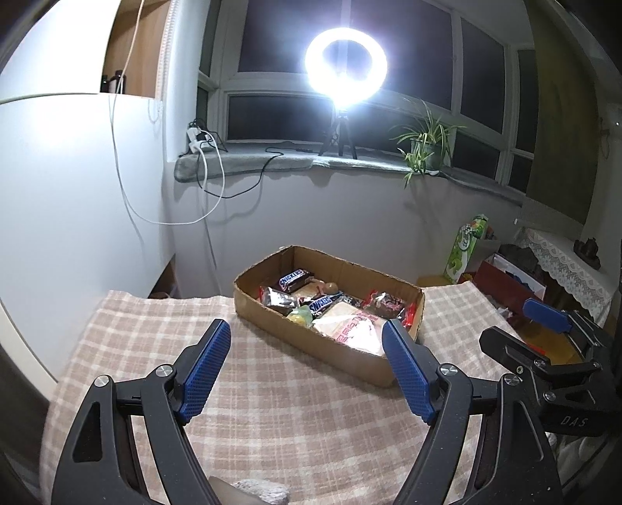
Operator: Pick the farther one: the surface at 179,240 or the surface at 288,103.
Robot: The surface at 288,103
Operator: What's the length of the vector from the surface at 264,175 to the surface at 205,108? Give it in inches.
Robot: 32.8 inches
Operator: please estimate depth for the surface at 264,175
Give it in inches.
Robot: 26.7 inches
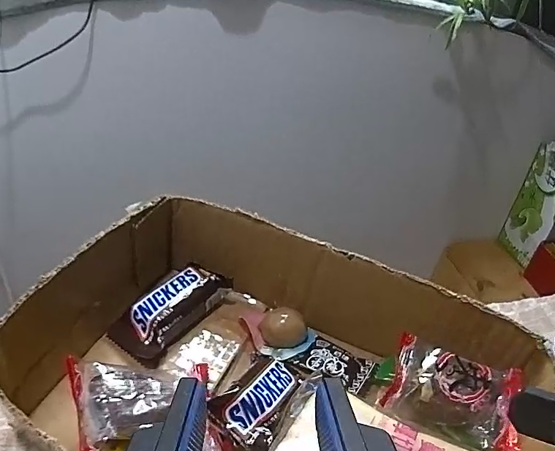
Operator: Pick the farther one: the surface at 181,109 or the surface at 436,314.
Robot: The surface at 181,109
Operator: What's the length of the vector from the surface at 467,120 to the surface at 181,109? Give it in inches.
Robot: 18.3 inches
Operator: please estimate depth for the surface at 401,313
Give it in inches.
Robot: 10.1 inches
